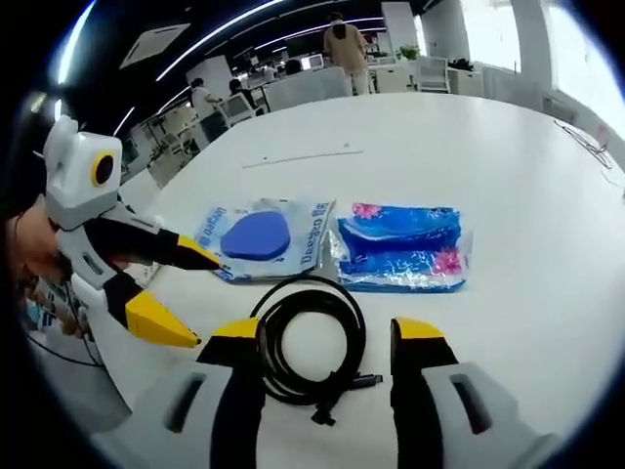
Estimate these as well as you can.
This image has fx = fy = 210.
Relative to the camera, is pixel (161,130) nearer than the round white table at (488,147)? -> no
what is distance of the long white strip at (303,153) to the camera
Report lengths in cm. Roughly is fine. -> 44 cm
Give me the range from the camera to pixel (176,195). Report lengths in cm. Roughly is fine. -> 51 cm
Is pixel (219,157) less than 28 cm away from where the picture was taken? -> no
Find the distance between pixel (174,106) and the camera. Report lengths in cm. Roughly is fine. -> 359 cm
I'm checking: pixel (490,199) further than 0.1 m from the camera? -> yes
